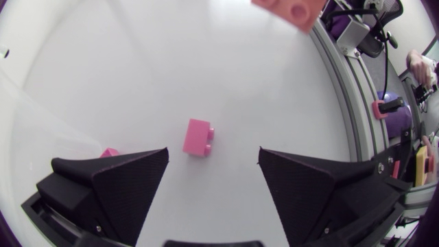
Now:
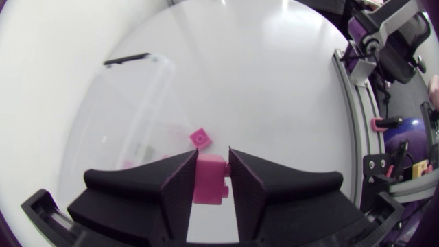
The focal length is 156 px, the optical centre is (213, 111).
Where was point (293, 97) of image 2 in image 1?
[255, 74]
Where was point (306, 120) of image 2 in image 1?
[282, 111]
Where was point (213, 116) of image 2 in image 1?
[127, 120]
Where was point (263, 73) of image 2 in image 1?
[204, 43]
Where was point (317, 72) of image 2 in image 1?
[288, 38]
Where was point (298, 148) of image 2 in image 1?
hidden
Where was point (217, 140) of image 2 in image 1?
hidden
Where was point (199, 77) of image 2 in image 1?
[112, 62]
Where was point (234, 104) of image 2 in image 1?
[158, 96]
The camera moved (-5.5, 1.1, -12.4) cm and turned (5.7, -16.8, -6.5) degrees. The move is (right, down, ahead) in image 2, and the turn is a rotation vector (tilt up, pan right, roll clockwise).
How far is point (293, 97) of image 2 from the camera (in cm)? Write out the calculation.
In image 1: (255, 74)
Lens distortion: too large to triangulate
Depth ≈ 29.7 cm
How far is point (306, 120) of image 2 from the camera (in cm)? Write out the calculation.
In image 1: (282, 111)
Lens distortion: too large to triangulate
Depth ≈ 26.8 cm
